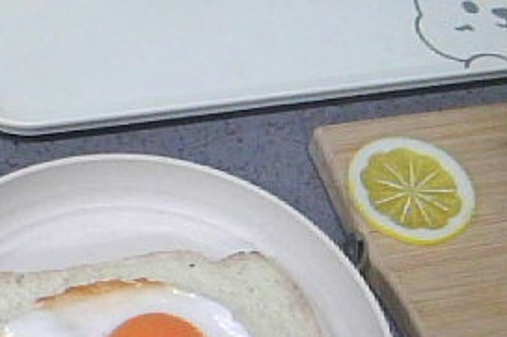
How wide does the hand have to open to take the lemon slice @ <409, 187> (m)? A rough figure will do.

0.06 m

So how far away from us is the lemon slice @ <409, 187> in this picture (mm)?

408 mm

